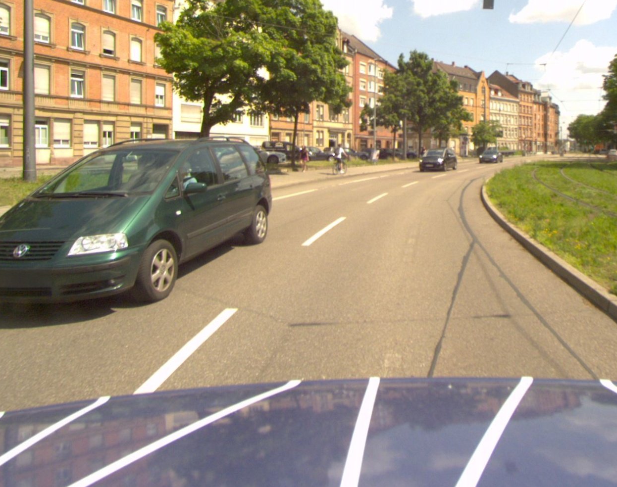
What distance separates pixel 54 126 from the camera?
107 feet

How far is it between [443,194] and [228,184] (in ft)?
32.4

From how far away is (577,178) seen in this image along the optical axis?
17.9 m

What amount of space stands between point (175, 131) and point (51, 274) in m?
38.6

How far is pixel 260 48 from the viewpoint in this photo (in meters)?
19.0

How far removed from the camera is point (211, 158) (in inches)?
253

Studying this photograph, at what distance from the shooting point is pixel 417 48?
140 ft

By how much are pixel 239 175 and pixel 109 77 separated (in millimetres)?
33098

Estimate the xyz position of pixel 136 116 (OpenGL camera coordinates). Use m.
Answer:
(-13.51, 10.30, -37.25)

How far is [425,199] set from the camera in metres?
14.0

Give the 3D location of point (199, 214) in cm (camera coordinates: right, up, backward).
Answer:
(-129, 39, -585)

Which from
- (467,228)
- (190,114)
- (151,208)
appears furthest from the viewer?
(190,114)

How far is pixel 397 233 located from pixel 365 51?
68082mm

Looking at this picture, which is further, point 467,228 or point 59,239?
point 467,228

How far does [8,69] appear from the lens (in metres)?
29.6

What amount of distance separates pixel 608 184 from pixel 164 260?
16425 mm

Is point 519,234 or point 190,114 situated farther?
point 190,114

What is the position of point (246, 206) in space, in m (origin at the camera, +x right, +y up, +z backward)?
(-0.90, 0.59, -7.08)

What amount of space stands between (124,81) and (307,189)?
2381 centimetres

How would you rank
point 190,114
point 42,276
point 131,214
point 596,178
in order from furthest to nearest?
point 190,114 > point 596,178 > point 131,214 > point 42,276

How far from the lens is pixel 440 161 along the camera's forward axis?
97.3 ft

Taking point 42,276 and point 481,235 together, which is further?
point 481,235

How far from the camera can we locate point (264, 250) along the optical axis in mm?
7961
